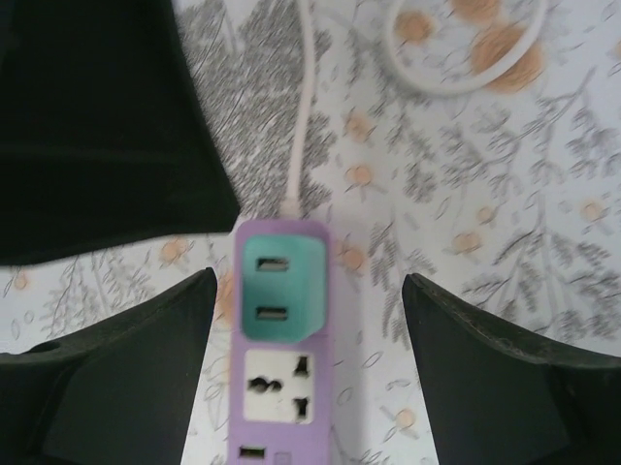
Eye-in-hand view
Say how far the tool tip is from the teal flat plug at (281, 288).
Looks like 1.2cm.
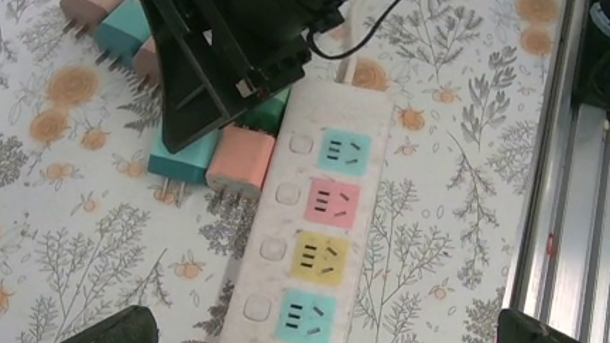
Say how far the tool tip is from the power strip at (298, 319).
Looks like 20.2cm.
